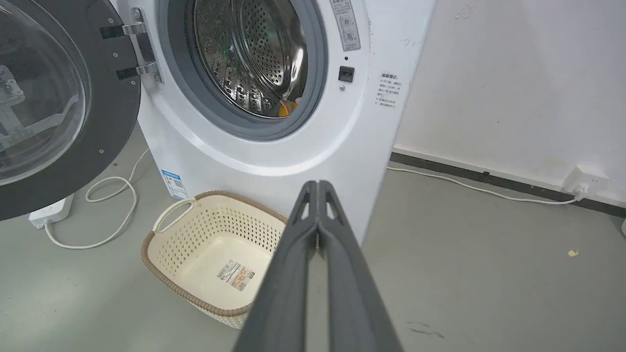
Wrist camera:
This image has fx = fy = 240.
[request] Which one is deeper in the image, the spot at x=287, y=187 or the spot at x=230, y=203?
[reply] spot at x=230, y=203
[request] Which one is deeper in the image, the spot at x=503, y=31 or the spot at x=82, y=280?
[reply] spot at x=503, y=31
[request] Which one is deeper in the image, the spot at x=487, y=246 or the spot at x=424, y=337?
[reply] spot at x=487, y=246
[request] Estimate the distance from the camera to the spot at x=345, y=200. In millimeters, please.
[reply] 495
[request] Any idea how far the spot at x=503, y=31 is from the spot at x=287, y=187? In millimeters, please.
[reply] 767
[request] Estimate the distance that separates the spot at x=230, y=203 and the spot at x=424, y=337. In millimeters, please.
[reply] 559
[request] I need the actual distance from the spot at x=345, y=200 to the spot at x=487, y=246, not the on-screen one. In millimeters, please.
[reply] 538
